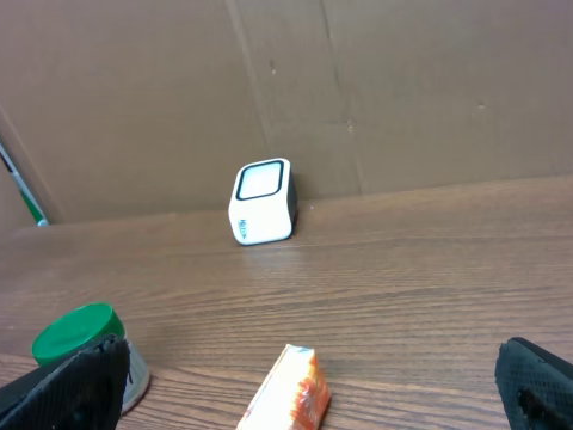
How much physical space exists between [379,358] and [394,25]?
1.427ft

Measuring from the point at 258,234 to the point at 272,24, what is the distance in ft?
1.035

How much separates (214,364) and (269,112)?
42.0 cm

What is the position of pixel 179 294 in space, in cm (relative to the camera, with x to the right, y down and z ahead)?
(-13.8, 10.4, 51.8)

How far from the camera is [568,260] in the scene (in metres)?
0.370

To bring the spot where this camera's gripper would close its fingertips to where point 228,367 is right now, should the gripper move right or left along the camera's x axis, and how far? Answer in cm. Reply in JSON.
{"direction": "left", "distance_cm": 6.1}

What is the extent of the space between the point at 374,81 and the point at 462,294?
0.341 metres

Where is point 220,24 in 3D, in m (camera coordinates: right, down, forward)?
(-0.102, -0.298, 0.610)

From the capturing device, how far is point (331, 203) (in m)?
0.659

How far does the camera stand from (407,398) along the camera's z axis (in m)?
0.286

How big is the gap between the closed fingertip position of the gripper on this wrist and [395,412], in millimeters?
227

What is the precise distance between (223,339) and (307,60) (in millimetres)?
418

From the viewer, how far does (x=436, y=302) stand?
370 millimetres

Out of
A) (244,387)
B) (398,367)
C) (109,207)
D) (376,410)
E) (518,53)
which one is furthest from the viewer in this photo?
(109,207)

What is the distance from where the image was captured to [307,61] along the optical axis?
0.589 metres

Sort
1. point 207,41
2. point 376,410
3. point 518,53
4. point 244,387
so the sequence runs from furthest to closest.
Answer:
1. point 207,41
2. point 518,53
3. point 244,387
4. point 376,410

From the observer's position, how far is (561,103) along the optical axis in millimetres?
488

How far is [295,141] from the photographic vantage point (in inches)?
26.04

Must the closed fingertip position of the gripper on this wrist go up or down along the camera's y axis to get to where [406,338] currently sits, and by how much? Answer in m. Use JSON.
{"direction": "down", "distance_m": 0.076}

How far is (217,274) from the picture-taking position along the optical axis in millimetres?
541

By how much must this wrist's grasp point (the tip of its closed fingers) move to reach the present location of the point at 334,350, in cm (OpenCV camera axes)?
(3.8, 8.9, 25.6)

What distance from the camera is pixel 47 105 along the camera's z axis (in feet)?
2.748

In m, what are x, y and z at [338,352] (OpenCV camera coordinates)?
(0.048, 0.125, 0.348)

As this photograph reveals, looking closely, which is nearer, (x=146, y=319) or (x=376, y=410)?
(x=376, y=410)

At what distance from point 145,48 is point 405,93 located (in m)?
0.449

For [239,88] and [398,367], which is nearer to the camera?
[398,367]
